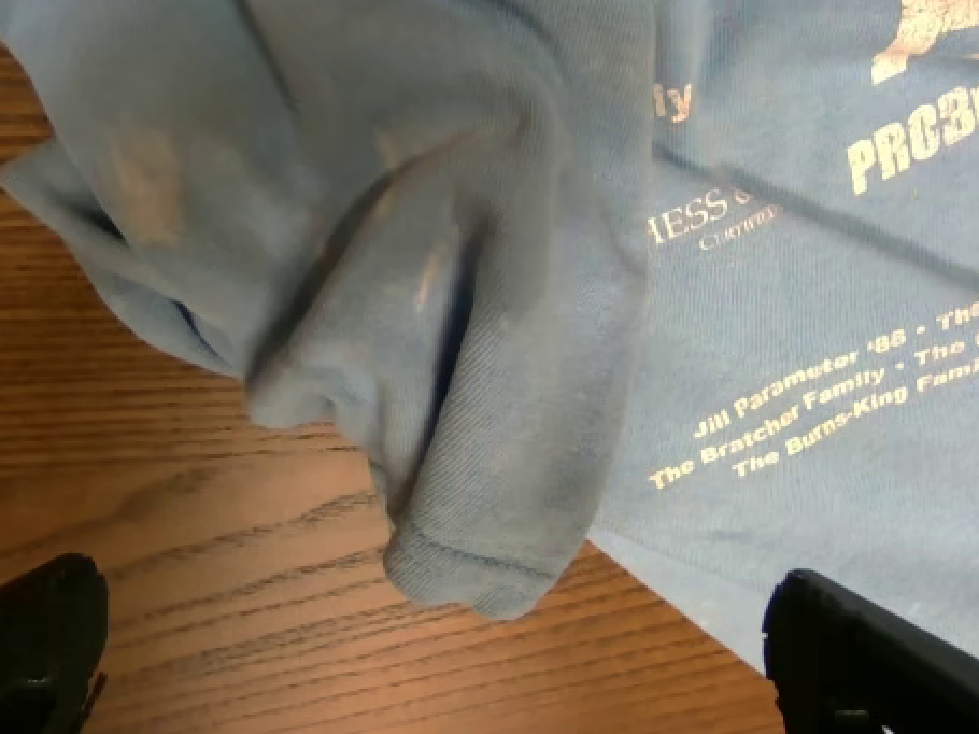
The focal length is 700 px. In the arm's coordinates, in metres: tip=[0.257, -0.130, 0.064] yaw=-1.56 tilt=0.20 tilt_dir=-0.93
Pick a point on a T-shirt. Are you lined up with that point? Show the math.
T-shirt: pixel (642, 227)
Spot straight below the gripper: (404, 464)
Error right in the image ~ 0.050 m
Error up in the image ~ 0.039 m
Image right, in the arm's axes = (cos(yaw), sin(yaw)) = (cos(-1.56), sin(-1.56)) = (0.011, -1.000)
Image up, in the arm's axes = (-sin(yaw), cos(yaw)) = (1.000, 0.011)
Move = error right * image right + error up * image up = 0.050 * (0.011, -1.000) + 0.039 * (1.000, 0.011) = (0.040, -0.050) m
Goal = tip + move = (0.257, -0.130) + (0.040, -0.050) = (0.297, -0.180) m
Length of the move = sqrt(0.040**2 + (-0.050)**2) = 0.064 m
Lined up (within 0.02 m)? 0.064 >= 0.02, so no
